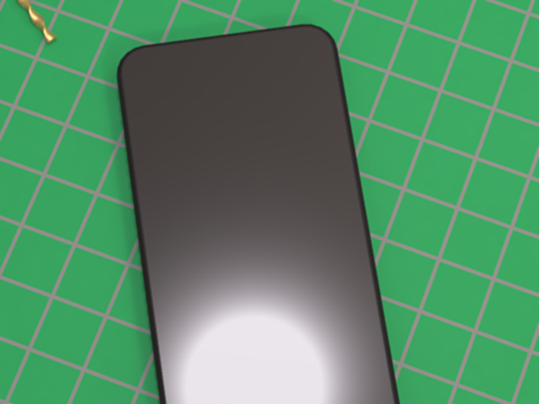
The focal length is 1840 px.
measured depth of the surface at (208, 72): 594 millimetres.
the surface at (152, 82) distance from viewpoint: 592 millimetres.
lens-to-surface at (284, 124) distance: 588 millimetres.
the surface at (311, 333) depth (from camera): 566 millimetres.
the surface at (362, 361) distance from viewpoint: 563 millimetres.
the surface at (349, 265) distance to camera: 573 millimetres.
